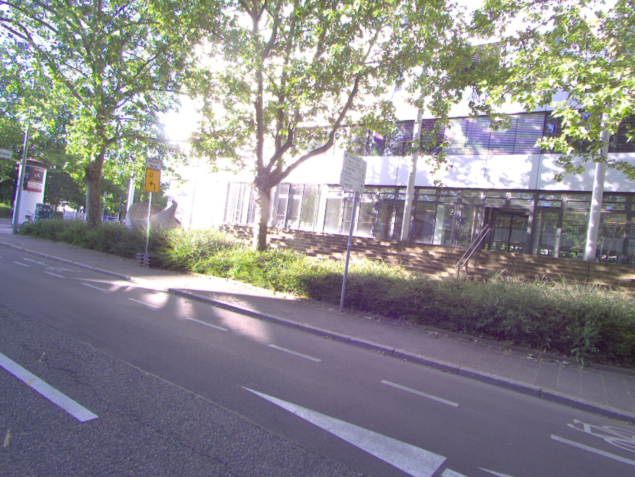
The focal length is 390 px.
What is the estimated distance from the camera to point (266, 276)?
35.7ft

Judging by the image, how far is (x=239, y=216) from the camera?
1289 inches

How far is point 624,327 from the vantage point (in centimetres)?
625

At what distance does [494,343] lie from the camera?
7.32 m

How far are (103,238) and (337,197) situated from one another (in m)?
13.9

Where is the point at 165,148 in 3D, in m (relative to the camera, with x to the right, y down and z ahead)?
(-7.31, -4.21, 19.64)

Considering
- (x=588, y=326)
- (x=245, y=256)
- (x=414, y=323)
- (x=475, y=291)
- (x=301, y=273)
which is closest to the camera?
(x=588, y=326)

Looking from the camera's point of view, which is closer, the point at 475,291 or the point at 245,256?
the point at 475,291

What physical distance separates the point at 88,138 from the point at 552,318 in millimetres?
16502

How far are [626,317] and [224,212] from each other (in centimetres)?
2827

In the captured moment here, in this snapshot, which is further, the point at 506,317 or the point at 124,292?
the point at 124,292

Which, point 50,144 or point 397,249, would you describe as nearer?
point 397,249

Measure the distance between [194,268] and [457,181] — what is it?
14591mm

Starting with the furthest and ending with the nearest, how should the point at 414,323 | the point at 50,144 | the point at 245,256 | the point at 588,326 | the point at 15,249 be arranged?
the point at 50,144 → the point at 15,249 → the point at 245,256 → the point at 414,323 → the point at 588,326

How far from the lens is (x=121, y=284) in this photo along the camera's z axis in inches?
406

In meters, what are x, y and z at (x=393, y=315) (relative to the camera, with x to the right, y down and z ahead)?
(1.74, 1.69, 8.80)

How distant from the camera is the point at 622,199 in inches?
799

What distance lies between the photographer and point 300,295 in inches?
409

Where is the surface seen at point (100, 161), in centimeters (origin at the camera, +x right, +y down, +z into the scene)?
(-936, -320, 1774)

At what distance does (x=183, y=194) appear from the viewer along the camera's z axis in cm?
3448

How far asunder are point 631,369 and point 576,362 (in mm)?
791

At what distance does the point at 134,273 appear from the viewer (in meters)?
12.1

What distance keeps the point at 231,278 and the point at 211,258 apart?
109 cm
